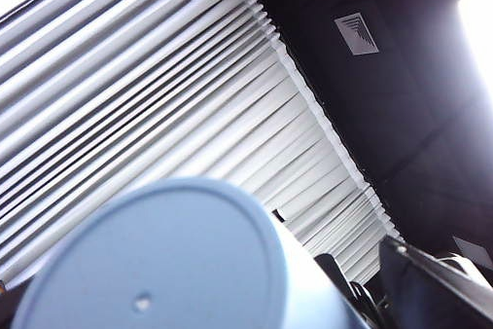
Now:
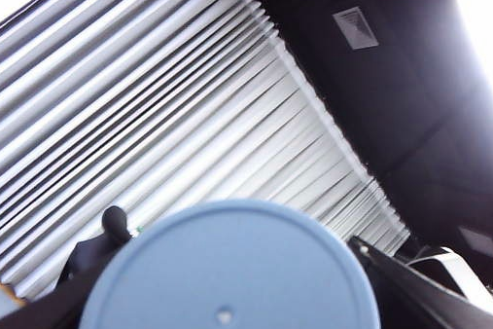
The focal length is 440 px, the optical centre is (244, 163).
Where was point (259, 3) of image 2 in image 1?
[261, 5]
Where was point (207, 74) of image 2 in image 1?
[207, 75]
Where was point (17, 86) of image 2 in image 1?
[16, 80]
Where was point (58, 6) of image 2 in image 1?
[60, 2]
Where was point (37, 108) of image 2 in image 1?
[35, 103]
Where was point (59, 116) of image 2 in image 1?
[58, 112]
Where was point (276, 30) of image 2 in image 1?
[278, 33]
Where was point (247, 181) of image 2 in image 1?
[244, 183]
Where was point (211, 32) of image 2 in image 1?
[212, 33]
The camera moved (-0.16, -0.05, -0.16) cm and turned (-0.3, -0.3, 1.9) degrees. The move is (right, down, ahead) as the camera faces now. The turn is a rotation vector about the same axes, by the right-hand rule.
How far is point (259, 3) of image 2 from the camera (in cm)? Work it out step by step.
Match in image 1: (261, 5)
Lens distortion: small
Corrected for the turn = (261, 5) rotated by (0.3, 0.3, -1.9) degrees = (258, 2)
Disparity in x = 258 - 259 = -1 px, too small to triangulate
Depth by eye ≈ 318.3 cm
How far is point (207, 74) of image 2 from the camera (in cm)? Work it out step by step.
Match in image 1: (207, 75)
Lens distortion: small
Corrected for the turn = (207, 75) rotated by (0.3, 0.3, -1.9) degrees = (206, 74)
Disparity in x = 206 - 207 = -1 px, too small to triangulate
Depth by eye ≈ 316.0 cm
